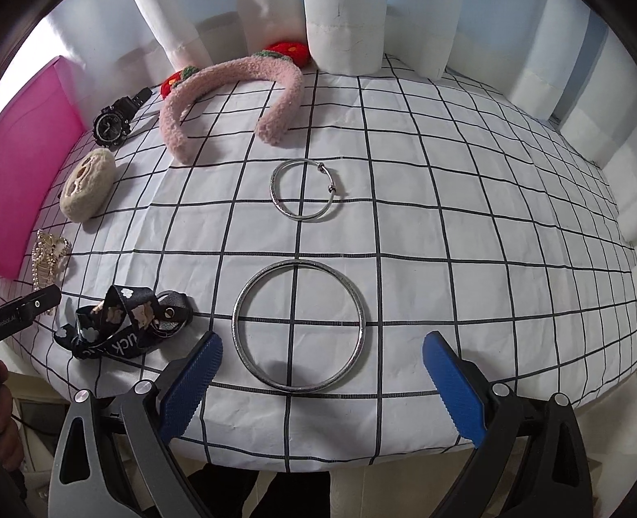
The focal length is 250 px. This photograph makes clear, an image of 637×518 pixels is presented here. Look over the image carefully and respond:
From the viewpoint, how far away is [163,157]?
0.190 m

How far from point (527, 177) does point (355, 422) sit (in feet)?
0.838

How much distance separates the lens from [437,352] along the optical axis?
0.306 ft

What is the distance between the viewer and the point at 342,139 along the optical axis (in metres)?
0.185

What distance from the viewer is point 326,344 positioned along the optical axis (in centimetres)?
12.5

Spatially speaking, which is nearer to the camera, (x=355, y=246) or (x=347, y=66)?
(x=355, y=246)

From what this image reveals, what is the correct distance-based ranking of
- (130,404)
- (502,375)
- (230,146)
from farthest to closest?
(230,146)
(502,375)
(130,404)

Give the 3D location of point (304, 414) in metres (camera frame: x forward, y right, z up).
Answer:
(0.110, -0.008, -0.078)

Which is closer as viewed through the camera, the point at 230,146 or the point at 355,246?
the point at 355,246

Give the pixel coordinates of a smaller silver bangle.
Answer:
(304, 190)

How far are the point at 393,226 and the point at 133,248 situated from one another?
0.187 meters

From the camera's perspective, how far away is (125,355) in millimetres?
115

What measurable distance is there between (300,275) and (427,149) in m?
0.146

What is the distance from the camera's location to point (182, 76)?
19.7 centimetres

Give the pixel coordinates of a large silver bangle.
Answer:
(299, 326)

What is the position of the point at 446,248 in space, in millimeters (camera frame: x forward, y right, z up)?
(145, 81, 7)

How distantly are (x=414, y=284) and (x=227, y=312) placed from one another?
10.8 centimetres

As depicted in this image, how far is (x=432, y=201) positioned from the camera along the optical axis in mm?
159

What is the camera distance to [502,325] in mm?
123

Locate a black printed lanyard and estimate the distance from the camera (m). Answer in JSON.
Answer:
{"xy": [121, 322], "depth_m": 0.124}
